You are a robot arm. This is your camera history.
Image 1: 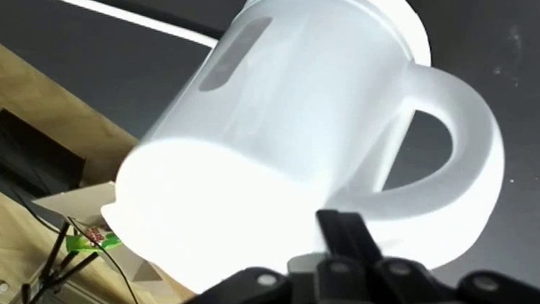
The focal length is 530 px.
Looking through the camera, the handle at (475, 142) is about 0.24 m away.
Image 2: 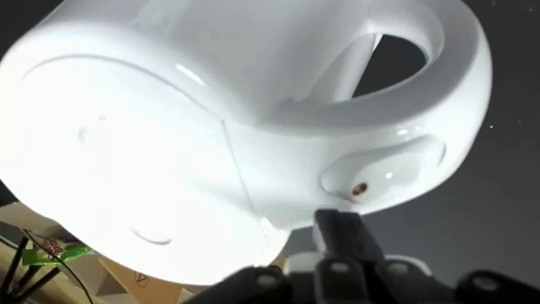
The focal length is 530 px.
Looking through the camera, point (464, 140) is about 0.18 m away.
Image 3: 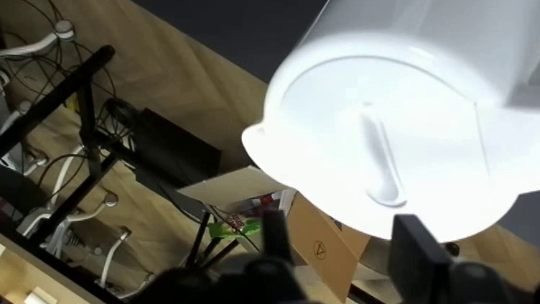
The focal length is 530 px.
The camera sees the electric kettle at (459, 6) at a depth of 0.22 m.
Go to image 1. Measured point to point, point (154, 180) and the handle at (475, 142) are 0.15 m apart.
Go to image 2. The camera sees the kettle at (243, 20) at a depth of 0.19 m.
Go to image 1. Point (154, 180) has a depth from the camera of 0.24 m.
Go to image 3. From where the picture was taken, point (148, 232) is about 3.00 m away.
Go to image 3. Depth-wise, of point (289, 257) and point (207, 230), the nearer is point (289, 257).
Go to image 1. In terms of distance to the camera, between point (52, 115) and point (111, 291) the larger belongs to point (111, 291).
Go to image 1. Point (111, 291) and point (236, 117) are 2.55 m apart.
